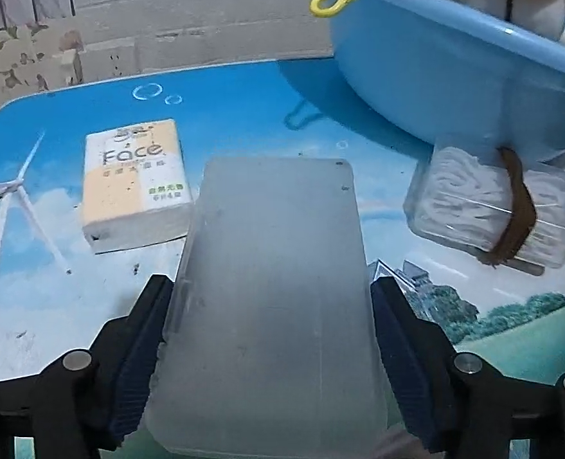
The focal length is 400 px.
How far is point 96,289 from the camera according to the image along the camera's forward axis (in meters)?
0.149

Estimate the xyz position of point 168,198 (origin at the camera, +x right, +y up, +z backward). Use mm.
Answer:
(-45, 12, -153)

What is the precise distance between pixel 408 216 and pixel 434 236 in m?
0.016

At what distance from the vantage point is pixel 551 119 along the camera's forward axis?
15.6 cm

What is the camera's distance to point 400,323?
96 millimetres

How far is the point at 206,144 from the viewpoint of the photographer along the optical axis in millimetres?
208

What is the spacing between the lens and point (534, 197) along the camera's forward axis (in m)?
0.155

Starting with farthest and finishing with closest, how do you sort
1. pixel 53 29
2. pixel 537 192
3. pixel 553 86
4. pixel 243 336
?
pixel 53 29 → pixel 537 192 → pixel 553 86 → pixel 243 336

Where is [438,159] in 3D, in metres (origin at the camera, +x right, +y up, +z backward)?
(0.076, 0.032, -0.178)

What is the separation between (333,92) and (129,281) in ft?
0.578

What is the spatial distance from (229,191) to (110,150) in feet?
0.228

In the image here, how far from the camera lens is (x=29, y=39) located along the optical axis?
1.843ft

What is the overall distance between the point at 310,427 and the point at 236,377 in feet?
0.079

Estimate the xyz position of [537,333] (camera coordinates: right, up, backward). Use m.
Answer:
(0.113, -0.050, -0.145)

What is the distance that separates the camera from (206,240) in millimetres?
129

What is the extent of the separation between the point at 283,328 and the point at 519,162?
0.139 metres

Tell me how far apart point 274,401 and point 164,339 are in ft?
0.114

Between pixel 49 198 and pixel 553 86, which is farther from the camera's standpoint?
pixel 49 198

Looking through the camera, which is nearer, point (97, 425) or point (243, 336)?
point (97, 425)

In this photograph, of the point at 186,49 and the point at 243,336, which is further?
the point at 186,49

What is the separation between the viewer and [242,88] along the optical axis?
245 mm

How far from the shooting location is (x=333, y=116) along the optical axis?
23.1cm

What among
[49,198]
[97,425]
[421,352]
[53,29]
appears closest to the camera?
[97,425]
